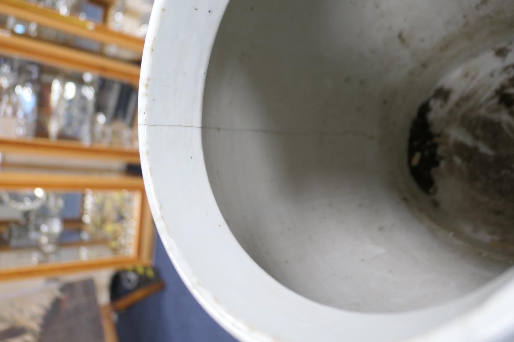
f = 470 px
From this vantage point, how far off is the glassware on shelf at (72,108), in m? Somewhere near 1.61 meters.
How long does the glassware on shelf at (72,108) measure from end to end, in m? I'd guess 0.23 meters.
